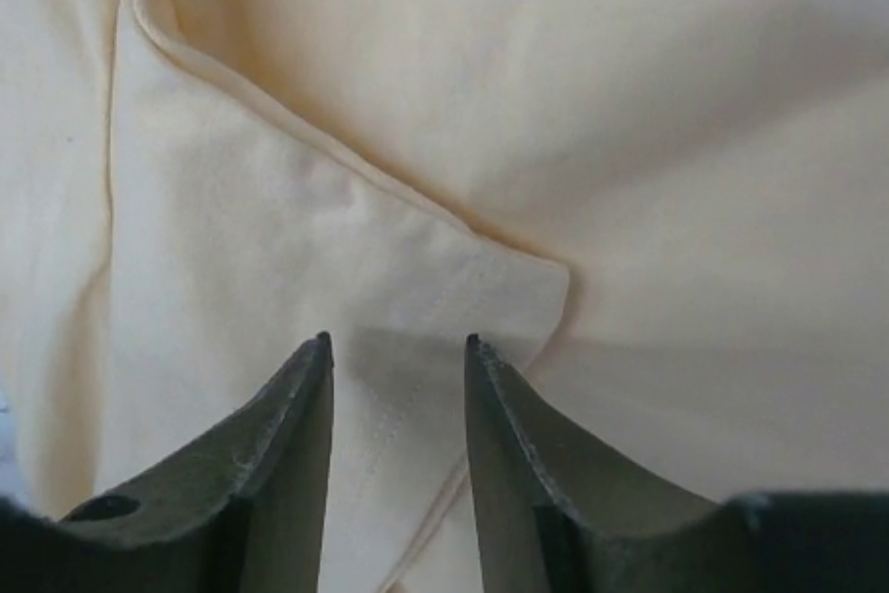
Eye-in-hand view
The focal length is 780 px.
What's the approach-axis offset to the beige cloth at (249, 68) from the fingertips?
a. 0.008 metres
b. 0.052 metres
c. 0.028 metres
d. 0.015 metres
b
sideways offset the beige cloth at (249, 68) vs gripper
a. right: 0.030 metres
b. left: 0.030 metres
b
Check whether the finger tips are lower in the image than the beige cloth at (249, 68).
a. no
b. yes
b
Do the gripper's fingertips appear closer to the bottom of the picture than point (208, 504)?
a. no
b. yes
a
